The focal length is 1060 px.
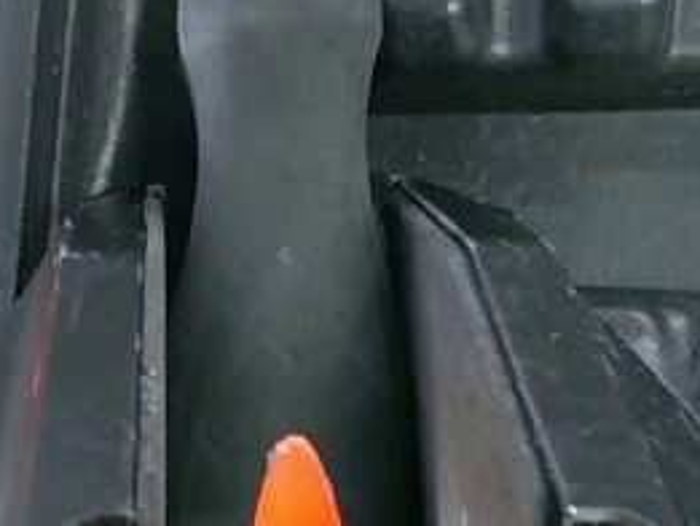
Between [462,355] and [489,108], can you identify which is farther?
[489,108]

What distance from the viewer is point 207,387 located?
0.260 feet

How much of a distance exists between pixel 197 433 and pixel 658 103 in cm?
5.6

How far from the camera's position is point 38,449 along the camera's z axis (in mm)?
59

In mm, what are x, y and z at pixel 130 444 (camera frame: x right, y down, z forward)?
(-13, 10, 61)

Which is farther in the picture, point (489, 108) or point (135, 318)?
point (489, 108)

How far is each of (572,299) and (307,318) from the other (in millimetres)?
19

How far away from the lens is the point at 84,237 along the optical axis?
8.1 cm

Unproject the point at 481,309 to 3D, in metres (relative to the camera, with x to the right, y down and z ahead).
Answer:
(0.009, 0.003, 0.073)

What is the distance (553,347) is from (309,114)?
28 mm

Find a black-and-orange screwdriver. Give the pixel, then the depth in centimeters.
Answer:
[269, 323], 8.0 centimeters

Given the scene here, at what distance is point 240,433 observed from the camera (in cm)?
7.8

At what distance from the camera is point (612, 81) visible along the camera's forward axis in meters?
0.10

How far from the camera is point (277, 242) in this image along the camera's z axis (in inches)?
3.24

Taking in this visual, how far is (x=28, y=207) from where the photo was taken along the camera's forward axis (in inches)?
3.69

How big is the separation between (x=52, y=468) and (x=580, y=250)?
0.06m

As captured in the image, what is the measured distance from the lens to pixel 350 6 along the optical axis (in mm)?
85
